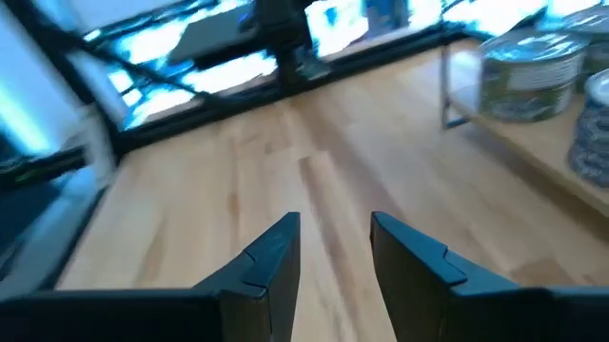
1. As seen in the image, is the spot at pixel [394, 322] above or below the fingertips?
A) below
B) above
A) below
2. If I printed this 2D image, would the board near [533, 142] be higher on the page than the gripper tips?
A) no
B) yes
B) yes
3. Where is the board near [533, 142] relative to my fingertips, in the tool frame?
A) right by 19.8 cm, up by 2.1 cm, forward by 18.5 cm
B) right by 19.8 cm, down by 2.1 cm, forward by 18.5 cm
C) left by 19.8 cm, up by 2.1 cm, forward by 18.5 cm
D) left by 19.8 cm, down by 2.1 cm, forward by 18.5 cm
B) right by 19.8 cm, down by 2.1 cm, forward by 18.5 cm
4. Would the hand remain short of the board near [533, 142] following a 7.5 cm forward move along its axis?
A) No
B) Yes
B) Yes
